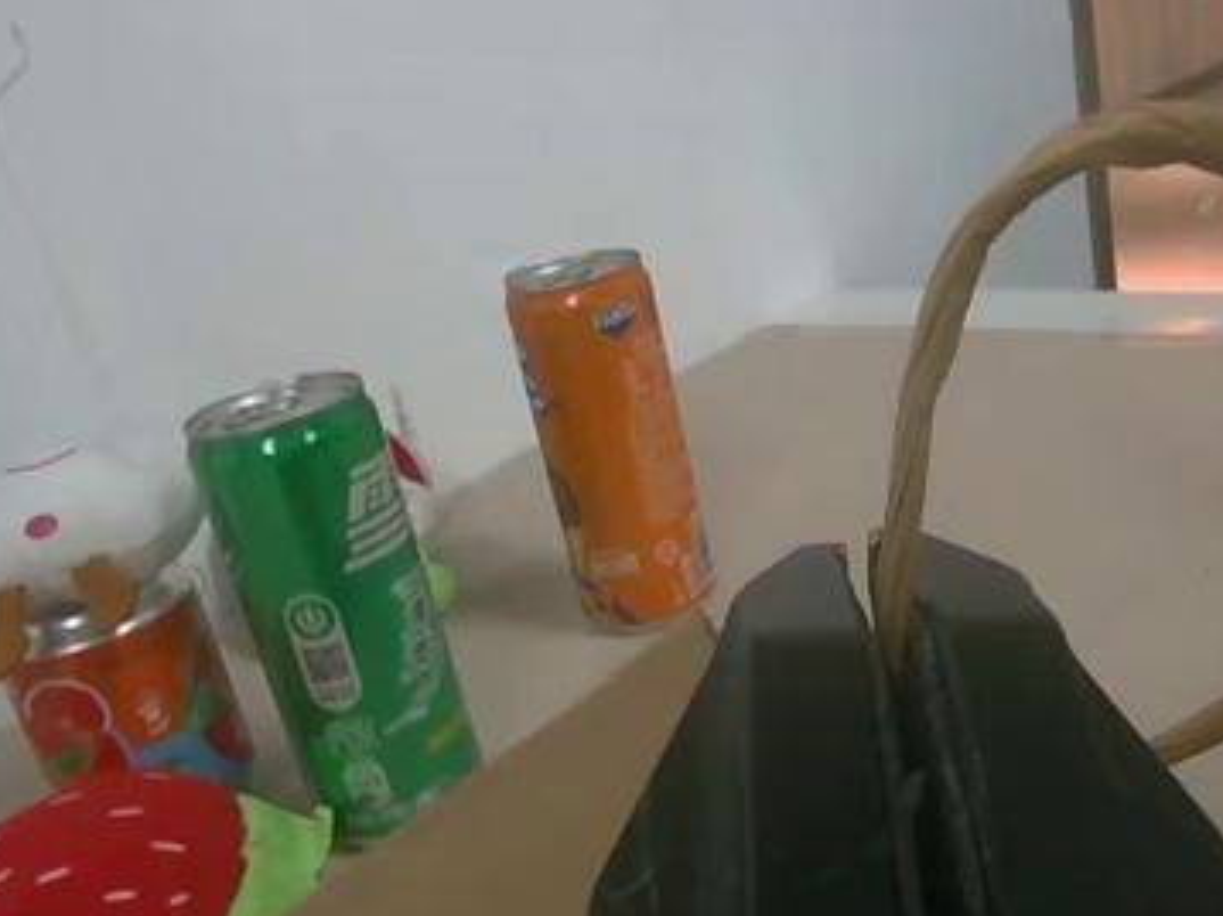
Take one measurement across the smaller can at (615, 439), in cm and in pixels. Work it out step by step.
Real span ≈ 5.3 cm
Endpoints: (544, 456), (680, 424)
Span in pixels = √((680 − 544)² + (456 − 424)²) = 140 px
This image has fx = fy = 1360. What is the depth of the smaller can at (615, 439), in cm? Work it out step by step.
Depth = focal length × real span ÷ span in pixels = 1360 × 5.3 ÷ 140 = 51.5 cm
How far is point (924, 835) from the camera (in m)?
0.067
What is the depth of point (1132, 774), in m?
0.067
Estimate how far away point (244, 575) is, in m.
0.400
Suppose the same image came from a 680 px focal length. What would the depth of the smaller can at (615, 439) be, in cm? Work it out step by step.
Depth = focal length × real span ÷ span in pixels = 680 × 5.3 ÷ 140 = 25.7 cm
